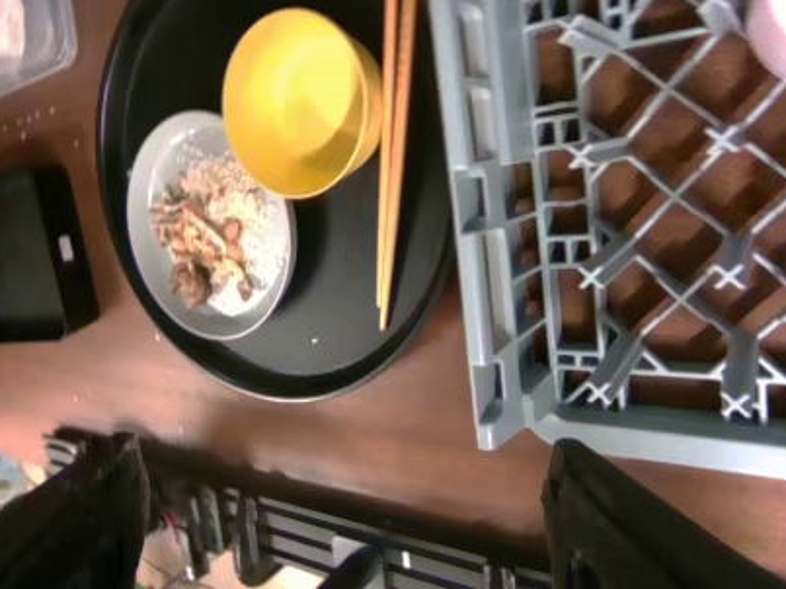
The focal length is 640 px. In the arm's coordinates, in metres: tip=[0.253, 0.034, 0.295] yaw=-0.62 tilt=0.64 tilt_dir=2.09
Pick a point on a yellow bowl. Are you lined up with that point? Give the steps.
Yellow bowl: at (301, 92)
Going straight down, the gripper lands at: (653, 223)
Error right in the image: about -0.236 m
Error up in the image: about 0.072 m
Image right, in the arm's axes = (cos(yaw), sin(yaw)) = (cos(-0.62), sin(-0.62)) = (0.814, -0.581)
Image up, in the arm's axes = (-sin(yaw), cos(yaw)) = (0.581, 0.814)
Move = error right * image right + error up * image up = -0.236 * (0.814, -0.581) + 0.072 * (0.581, 0.814) = (-0.150, 0.196) m
New position = tip + move = (0.253, 0.034) + (-0.150, 0.196) = (0.103, 0.230) m
Length of the move = sqrt((-0.150)^2 + 0.196^2) = 0.247 m
Lined up (within 0.02 m)? 0.247 >= 0.02, so no
